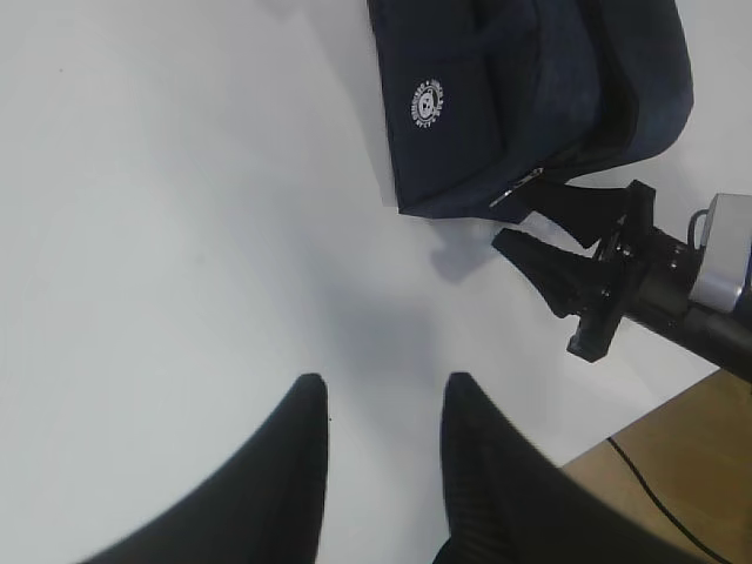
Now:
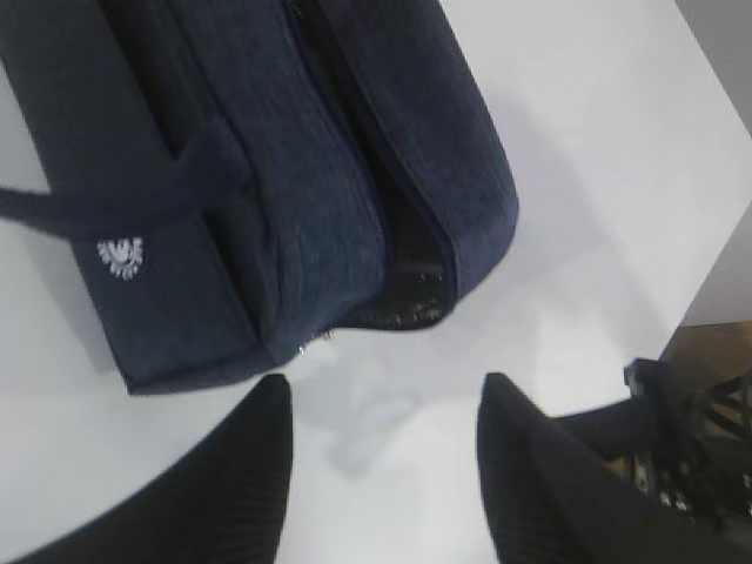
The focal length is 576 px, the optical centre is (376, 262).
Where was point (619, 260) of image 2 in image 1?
out of view
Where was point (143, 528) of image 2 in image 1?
on the gripper
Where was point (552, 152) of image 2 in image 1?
[734, 142]
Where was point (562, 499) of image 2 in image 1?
on the gripper
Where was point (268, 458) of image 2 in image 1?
on the gripper
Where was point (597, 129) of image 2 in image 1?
out of view
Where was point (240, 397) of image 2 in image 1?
[451, 223]
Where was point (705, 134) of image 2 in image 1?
out of view
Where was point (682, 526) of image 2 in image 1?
on the gripper
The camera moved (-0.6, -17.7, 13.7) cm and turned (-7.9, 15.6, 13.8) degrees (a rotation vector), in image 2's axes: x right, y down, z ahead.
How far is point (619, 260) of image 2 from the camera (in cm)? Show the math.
In image 1: out of view, so can't triangulate
Depth by eye ≈ 52.7 cm
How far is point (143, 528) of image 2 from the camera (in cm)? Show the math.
In image 1: it moves with the camera, so can't triangulate
Depth by eye ≈ 6.8 cm
